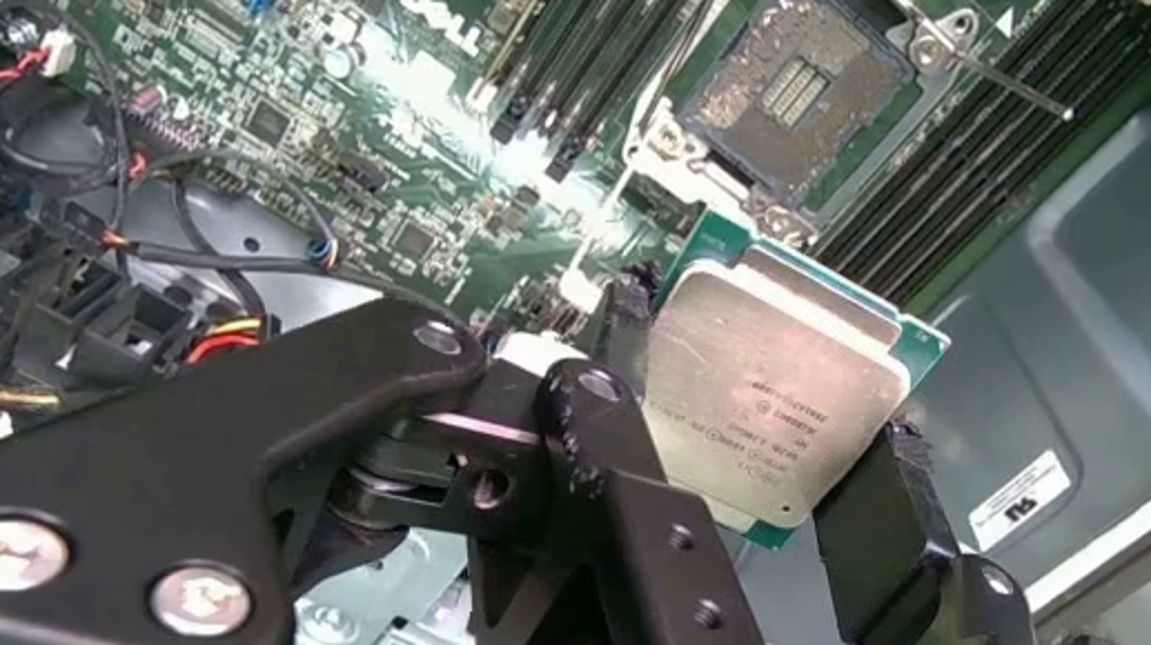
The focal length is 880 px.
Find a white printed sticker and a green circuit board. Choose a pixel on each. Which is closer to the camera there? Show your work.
White printed sticker: pixel (1034, 490), depth ≈ 23.4 cm
Green circuit board: pixel (346, 78), depth ≈ 28.1 cm
Comparison: 23.4 < 28.1
Answer: white printed sticker
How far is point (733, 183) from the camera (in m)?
0.29
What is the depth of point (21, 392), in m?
0.25
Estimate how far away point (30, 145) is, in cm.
29.0
